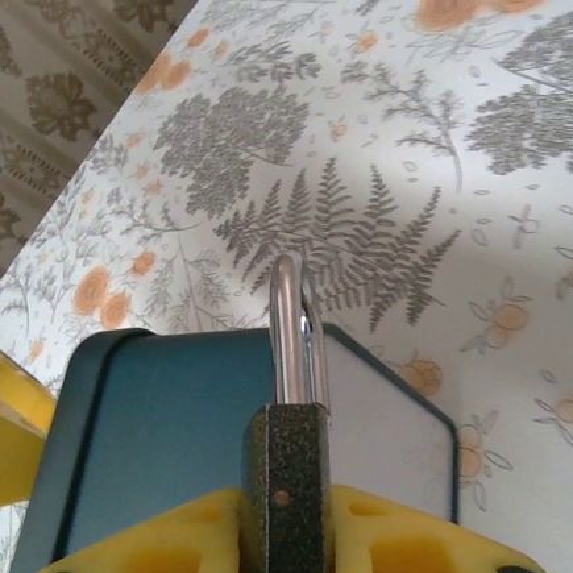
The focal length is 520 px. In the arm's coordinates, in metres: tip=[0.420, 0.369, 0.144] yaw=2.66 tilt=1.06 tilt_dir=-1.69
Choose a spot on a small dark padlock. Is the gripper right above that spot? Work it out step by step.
Small dark padlock: pixel (287, 526)
Where the gripper would land: (468, 553)
Gap right in the image ≈ 0.016 m (measured parallel to the ground, though from here the point appears left of the landing spot)
Gap up in the image ≈ -0.006 m (measured parallel to the ground, though from here the point appears above the landing spot)
Image right, in the arm's axes = (cos(yaw), sin(yaw)) = (cos(2.66), sin(2.66)) = (-0.886, 0.463)
Image up, in the arm's axes = (-sin(yaw), cos(yaw)) = (-0.463, -0.886)
Move = gap right × image right + gap up × image up = 0.016 × (-0.886, 0.463) + (-0.006) × (-0.463, -0.886) = (-0.011, 0.013) m
Goal = tip + move = (0.420, 0.369) + (-0.011, 0.013) = (0.409, 0.382) m
Distance to move = √((-0.011)² + 0.013²) = 0.017 m
Lined up (within 0.02 m)? 0.017 < 0.02, so yes
